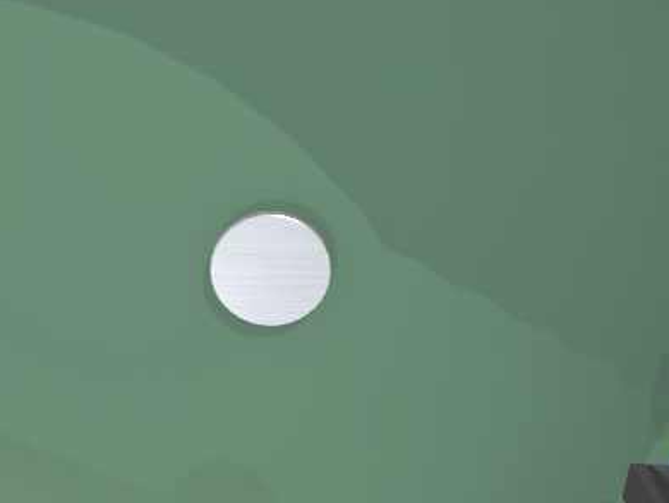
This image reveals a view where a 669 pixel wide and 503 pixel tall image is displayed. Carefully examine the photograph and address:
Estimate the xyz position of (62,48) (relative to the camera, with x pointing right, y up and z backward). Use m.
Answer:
(-0.038, 0.029, -0.124)

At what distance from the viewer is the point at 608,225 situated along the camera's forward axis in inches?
4.68

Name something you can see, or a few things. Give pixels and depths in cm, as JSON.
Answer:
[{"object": "bowl", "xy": [69, 342], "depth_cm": 14.2}, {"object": "coin", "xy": [270, 268], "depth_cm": 13.6}]

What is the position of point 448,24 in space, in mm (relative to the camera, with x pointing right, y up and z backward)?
(15, 30, -121)

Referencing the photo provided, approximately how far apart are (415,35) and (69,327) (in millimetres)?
70

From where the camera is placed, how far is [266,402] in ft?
0.481

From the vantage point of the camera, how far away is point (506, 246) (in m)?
0.129

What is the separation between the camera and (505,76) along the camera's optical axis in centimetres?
12.0

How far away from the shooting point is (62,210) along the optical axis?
133 mm

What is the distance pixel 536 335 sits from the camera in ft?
0.422

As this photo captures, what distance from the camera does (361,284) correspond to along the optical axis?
0.140 metres

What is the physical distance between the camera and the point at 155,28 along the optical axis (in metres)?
0.124
